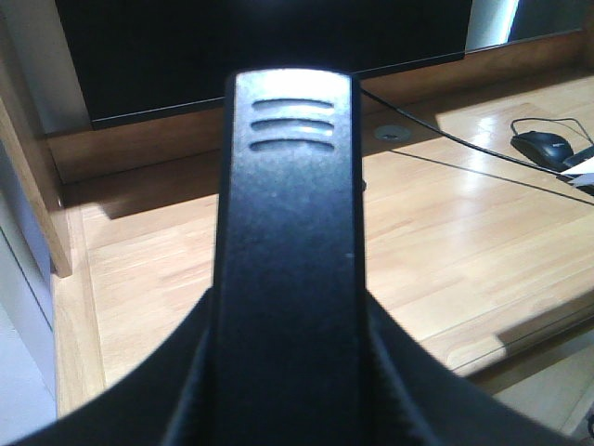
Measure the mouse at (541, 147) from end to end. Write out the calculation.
Real size ≈ 9.3 cm
Opposite edges: (513, 136), (567, 157)
Apparent size = √((567 - 513)² + (157 - 136)²) = 58 px
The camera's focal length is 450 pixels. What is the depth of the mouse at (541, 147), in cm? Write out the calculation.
Distance = focal length · real size / apparent size = 450 · 9.3 / 58 = 72.2 cm
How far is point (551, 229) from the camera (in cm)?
61.6
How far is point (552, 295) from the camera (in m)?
0.522
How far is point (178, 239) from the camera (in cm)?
61.2
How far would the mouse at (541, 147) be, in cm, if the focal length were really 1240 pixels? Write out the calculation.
Distance = focal length · real size / apparent size = 1240 · 9.3 / 58 = 198.8 cm
